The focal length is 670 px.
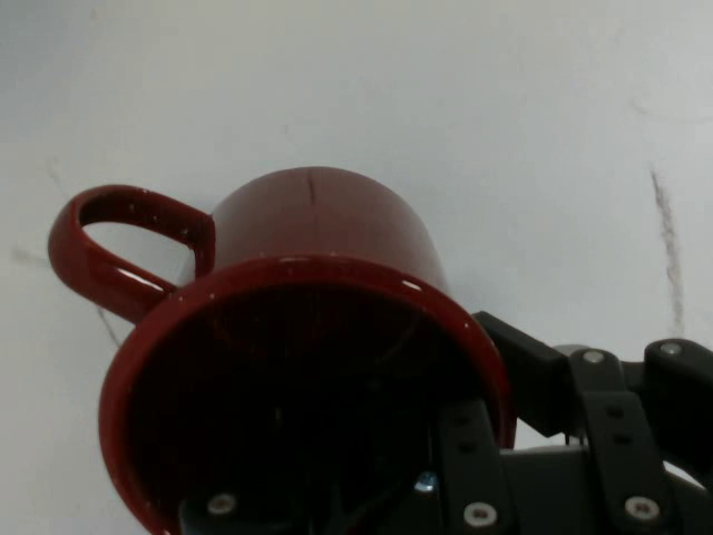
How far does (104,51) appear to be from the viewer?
0.361 meters

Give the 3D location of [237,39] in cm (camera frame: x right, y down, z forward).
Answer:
(-6.1, -11.7, 34.9)

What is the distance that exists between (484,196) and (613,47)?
0.091 metres

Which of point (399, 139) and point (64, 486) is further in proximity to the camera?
point (64, 486)

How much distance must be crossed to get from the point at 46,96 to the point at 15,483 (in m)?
0.232

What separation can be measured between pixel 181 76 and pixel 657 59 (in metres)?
0.236

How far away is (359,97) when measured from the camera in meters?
0.344

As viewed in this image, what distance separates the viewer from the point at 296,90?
348mm

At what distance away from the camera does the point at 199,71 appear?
35.5 cm

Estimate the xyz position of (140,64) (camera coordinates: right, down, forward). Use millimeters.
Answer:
(-114, -107, 360)

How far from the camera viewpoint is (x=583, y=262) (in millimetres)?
339

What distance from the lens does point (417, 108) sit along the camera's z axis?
34.0cm

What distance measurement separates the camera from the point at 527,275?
0.344 metres

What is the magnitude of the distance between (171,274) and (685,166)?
0.265 meters

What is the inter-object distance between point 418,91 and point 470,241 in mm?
80

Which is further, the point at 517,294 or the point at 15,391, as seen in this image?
the point at 15,391

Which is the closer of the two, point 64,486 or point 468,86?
point 468,86

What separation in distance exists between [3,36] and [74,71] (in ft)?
0.147

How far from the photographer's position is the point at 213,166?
363mm

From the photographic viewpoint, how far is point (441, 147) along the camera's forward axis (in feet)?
1.118

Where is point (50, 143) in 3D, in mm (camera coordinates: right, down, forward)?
(-169, -68, 375)
